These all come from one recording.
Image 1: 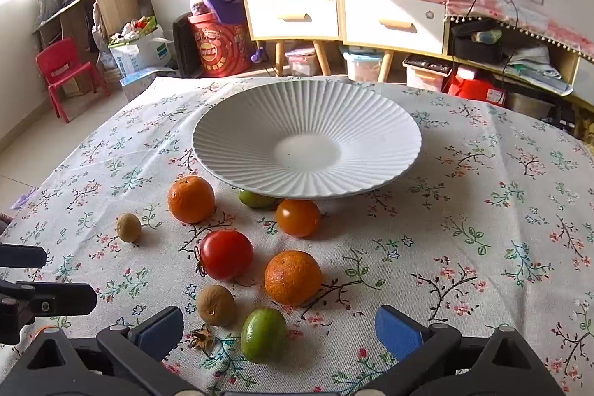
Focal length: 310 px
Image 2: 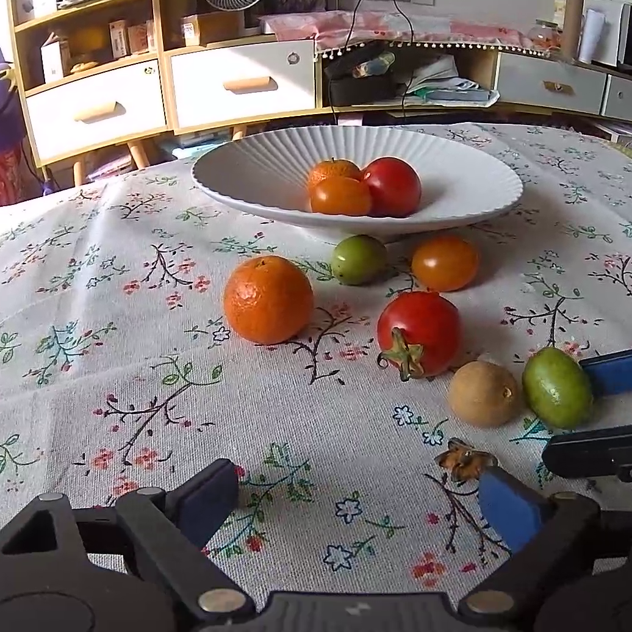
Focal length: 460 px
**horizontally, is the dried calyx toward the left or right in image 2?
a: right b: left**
a

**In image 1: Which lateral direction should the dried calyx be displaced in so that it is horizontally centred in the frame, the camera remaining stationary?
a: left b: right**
b

